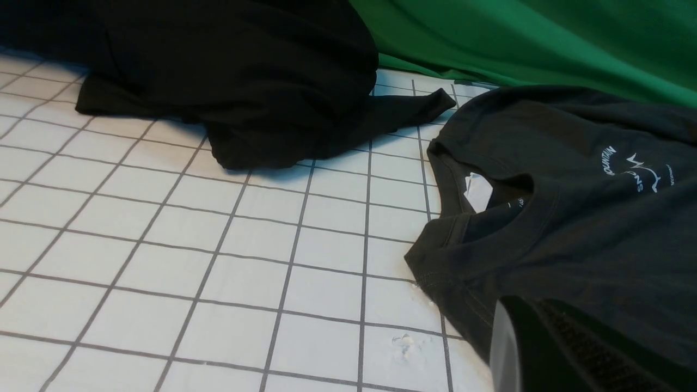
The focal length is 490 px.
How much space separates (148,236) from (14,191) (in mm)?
102

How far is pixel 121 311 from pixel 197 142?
0.183 m

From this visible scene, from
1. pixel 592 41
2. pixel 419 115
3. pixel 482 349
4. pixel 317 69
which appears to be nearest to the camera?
pixel 482 349

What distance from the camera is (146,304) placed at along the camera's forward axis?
10.67 inches

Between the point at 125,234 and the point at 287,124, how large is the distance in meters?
0.138

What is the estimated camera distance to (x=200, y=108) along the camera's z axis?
380mm

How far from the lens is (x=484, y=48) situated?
598 mm

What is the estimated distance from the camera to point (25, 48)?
450 millimetres

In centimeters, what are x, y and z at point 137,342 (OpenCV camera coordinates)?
(-10.8, 7.1, 25.1)

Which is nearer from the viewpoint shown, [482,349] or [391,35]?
[482,349]

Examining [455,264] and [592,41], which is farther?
[592,41]

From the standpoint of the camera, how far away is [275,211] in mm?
353

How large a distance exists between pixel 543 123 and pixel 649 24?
22.3cm

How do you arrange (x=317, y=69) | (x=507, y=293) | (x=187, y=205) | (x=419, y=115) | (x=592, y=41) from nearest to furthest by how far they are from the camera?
(x=507, y=293) → (x=187, y=205) → (x=317, y=69) → (x=419, y=115) → (x=592, y=41)

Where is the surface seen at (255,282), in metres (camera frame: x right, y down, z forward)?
(-0.057, 0.048, 0.295)

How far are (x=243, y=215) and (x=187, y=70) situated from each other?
127 millimetres

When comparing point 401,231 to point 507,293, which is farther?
point 401,231

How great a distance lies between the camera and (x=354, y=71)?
18.02 inches

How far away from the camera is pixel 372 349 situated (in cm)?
26.8

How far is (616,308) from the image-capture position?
309 millimetres

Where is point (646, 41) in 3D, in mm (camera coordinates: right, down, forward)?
(350, -191, 584)

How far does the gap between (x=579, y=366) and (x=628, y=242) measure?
317mm

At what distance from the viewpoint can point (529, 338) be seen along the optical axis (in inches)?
3.74
